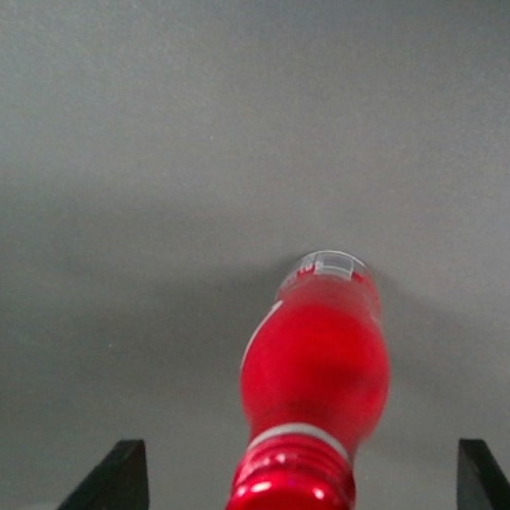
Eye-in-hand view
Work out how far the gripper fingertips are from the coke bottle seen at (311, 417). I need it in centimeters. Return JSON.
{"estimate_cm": 3}

